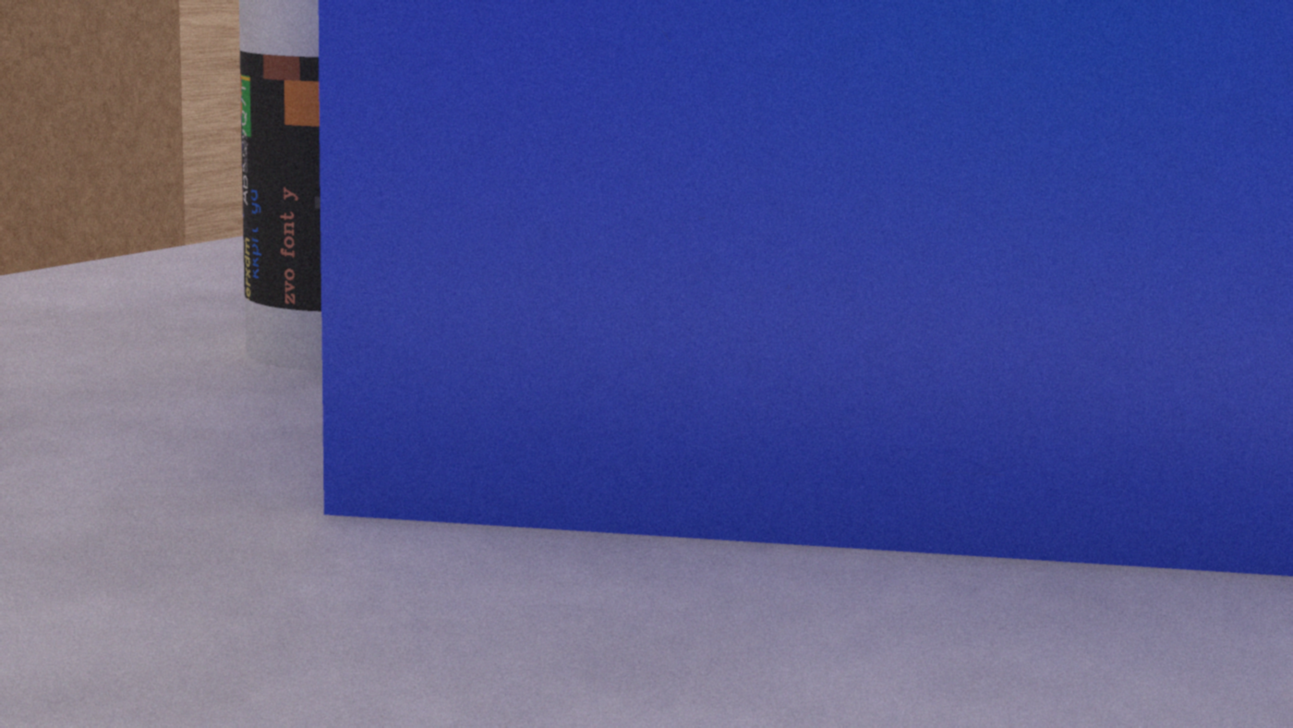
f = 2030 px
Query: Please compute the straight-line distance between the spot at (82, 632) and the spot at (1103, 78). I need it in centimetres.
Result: 19.2
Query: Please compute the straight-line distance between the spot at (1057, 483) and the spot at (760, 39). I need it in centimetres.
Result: 9.5
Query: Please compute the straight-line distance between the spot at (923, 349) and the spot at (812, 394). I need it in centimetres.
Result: 2.1
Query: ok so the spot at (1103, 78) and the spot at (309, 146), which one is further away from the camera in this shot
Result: spot at (309, 146)
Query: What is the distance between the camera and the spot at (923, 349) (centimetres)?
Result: 36.1
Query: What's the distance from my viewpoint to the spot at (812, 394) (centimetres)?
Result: 36.5
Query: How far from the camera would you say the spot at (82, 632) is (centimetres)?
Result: 31.9
